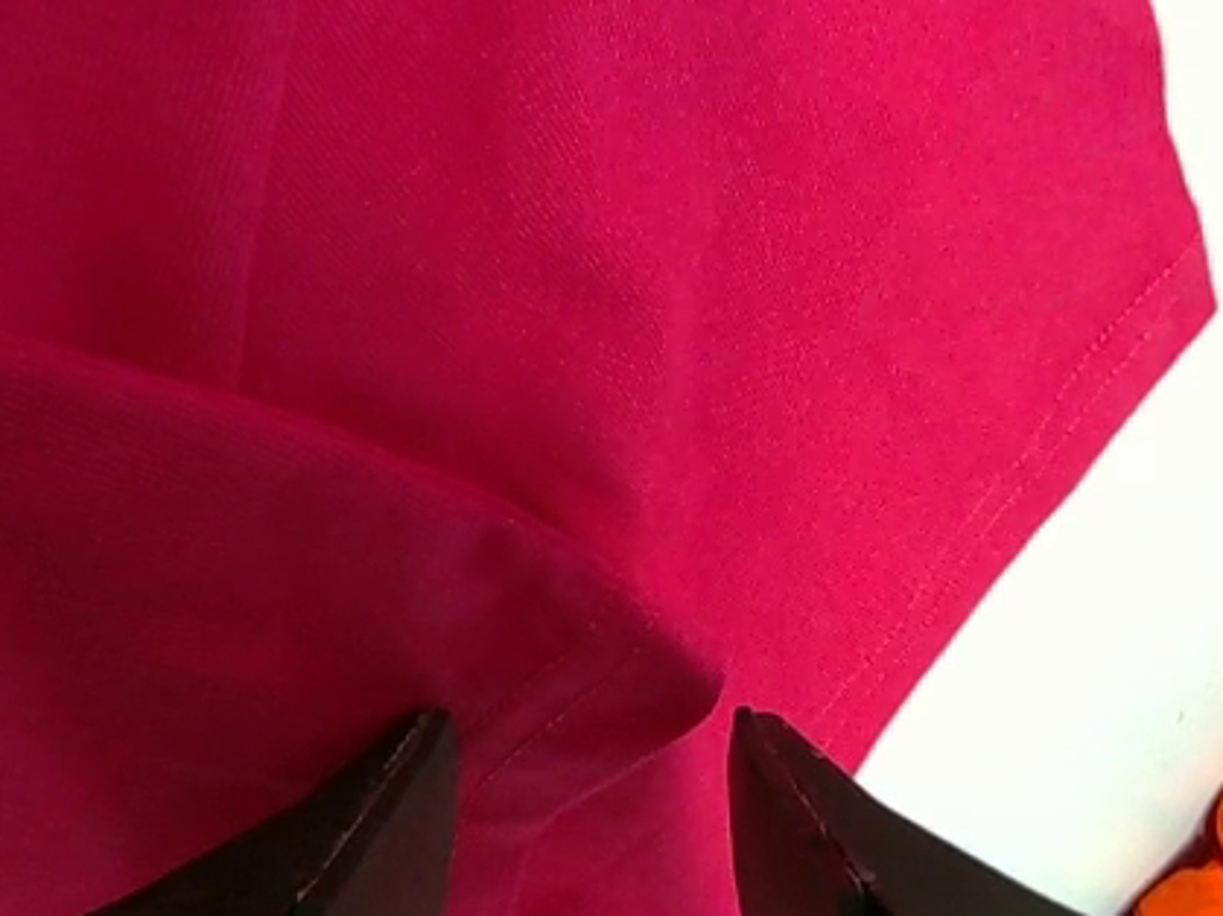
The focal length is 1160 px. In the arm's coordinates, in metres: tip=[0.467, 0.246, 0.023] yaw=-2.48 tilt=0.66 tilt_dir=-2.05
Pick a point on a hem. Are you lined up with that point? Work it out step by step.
Hem: at (570, 646)
Where the gripper would land if lowered vertically: (581, 726)
Gap right in the picture ≈ -0.001 m
Gap up in the picture ≈ 0.013 m
Picture right, in the arm's axes = (cos(yaw), sin(yaw)) = (cos(-2.48), sin(-2.48)) = (-0.789, -0.614)
Picture up, in the arm's axes = (-sin(yaw), cos(yaw)) = (0.614, -0.789)
Move = gap right × picture right + gap up × picture up = -0.001 × (-0.789, -0.614) + 0.013 × (0.614, -0.789) = (0.009, -0.010) m
Goal = tip + move = (0.467, 0.246) + (0.009, -0.010) = (0.476, 0.236) m
Length of the move = √(0.009² + (-0.010)²) = 0.013 m
Lined up (within 0.02 m)? 0.013 < 0.02, so yes
